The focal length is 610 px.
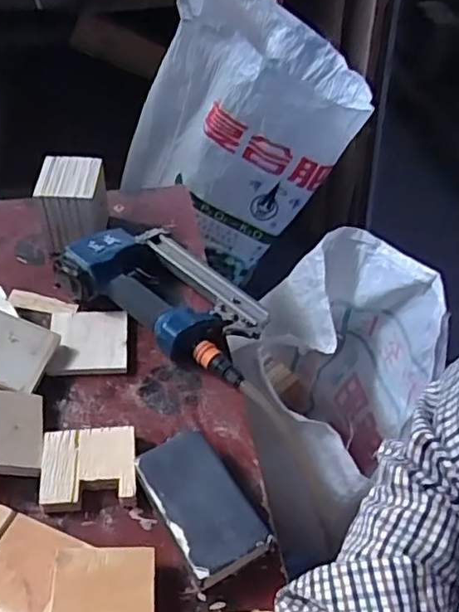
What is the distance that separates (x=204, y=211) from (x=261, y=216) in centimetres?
11.9

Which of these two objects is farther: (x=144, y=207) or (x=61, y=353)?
(x=144, y=207)

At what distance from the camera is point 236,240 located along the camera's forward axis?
1322 mm

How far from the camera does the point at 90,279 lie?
70.8 cm

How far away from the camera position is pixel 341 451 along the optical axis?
0.655m

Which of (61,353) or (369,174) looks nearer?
(61,353)

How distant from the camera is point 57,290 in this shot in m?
0.750

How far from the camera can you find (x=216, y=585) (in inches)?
20.15

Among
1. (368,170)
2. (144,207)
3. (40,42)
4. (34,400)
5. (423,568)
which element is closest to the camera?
(423,568)

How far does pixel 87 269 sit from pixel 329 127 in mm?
620

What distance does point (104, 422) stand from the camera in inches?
24.93

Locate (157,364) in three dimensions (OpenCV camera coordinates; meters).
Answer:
(-0.083, 0.067, 0.692)

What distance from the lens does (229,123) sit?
1.182m

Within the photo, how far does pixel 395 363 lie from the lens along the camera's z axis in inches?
35.19

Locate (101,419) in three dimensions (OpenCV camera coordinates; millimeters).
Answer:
(-136, 121, 635)

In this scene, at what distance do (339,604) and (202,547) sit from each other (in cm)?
16.9

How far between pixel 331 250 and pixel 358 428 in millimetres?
269

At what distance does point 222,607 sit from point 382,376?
505 millimetres

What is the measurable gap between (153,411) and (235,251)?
0.741 metres

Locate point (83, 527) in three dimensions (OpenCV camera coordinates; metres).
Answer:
(-0.137, 0.208, 0.547)

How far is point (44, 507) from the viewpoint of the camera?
54.9 centimetres

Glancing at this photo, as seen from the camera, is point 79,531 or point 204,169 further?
point 204,169

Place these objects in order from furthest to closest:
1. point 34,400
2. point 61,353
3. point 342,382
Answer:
point 342,382 → point 61,353 → point 34,400
